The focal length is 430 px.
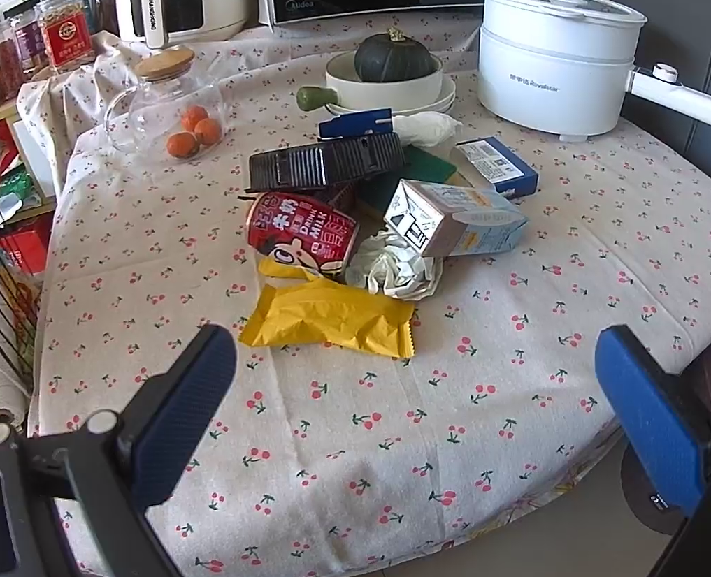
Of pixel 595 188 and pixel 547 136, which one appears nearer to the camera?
pixel 595 188

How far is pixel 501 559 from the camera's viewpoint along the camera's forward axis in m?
0.44

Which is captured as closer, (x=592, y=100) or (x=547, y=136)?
(x=592, y=100)

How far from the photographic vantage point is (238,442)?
269 millimetres

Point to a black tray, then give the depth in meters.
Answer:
(324, 165), 0.309 meters

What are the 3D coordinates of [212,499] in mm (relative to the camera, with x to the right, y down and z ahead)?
(-92, 135, 239)

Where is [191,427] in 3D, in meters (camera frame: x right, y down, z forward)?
(-0.039, 0.034, 0.093)

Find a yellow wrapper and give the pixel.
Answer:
(327, 320)

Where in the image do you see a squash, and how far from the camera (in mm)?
[392, 56], 455 mm

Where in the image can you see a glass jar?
(174, 105)

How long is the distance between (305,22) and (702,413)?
690 mm

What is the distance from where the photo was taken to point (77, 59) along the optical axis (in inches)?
22.31

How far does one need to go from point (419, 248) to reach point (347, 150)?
0.10 metres

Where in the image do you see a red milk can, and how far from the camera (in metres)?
[301, 232], 0.326 metres

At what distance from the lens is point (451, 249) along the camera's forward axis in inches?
11.60

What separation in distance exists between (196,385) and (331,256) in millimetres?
238

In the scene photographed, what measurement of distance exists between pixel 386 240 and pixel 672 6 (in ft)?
2.04

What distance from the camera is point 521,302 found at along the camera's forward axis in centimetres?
31.5

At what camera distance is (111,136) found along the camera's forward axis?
560mm

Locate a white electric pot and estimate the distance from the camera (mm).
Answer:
(556, 62), 409 mm

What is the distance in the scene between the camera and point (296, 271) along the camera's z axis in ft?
1.16

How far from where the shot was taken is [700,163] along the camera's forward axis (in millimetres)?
505

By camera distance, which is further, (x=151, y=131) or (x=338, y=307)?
(x=151, y=131)
